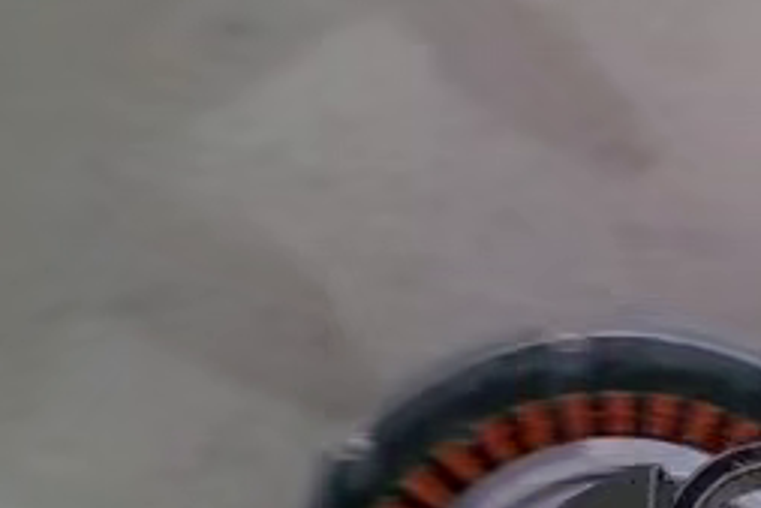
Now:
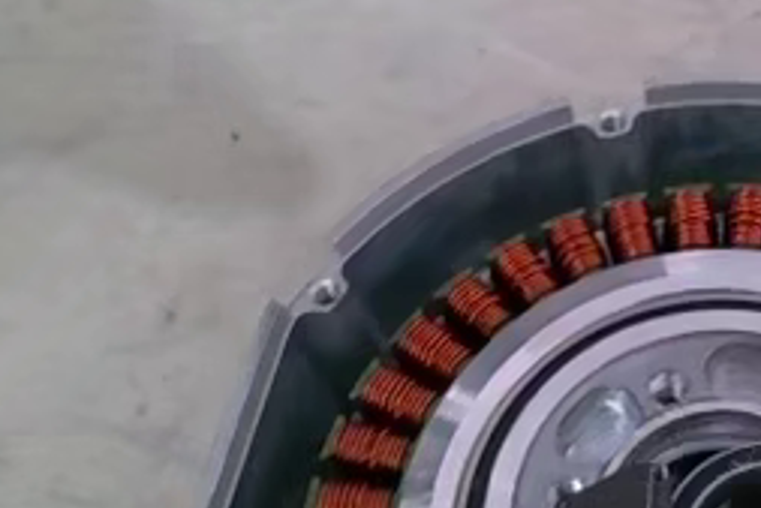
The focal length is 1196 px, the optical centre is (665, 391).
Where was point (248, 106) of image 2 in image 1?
[292, 306]
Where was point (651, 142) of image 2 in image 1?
[594, 359]
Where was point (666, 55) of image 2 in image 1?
[606, 300]
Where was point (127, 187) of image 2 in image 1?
[197, 358]
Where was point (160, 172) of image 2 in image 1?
[223, 349]
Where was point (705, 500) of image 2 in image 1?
on the gripper
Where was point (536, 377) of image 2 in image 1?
out of view
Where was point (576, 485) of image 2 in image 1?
out of view
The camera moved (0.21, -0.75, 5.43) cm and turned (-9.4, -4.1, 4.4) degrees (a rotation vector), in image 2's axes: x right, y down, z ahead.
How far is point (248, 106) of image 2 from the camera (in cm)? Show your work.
Match in image 1: (292, 306)
Lens distortion: small
With the camera's turn undone = (292, 306) rotated by (9.4, 4.1, -4.4) degrees = (364, 135)
Disparity in x = 364 − 248 = 116 px
Pixels from centre = 364 − 665 = -301 px
Depth = (focal length × move right − pixels from centre × move ahead) / disparity = (1196 × 0.21 − (-301) × 5.43) / 116 = (251.16 − (-1634.43)) / 116 = 1885.59 / 116 = 16.3 cm
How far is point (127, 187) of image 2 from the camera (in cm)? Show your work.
Match in image 1: (197, 358)
Lens distortion: small
With the camera's turn undone = (197, 358) rotated by (9.4, 4.1, -4.4) degrees = (278, 195)
Disparity in x = 278 − 127 = 151 px
Pixels from centre = 278 − 665 = -387 px
Depth = (focal length × move right − pixels from centre × move ahead) / disparity = (1196 × 0.21 − (-387) × 5.43) / 151 = (251.16 − (-2101.41)) / 151 = 2352.57 / 151 = 15.6 cm
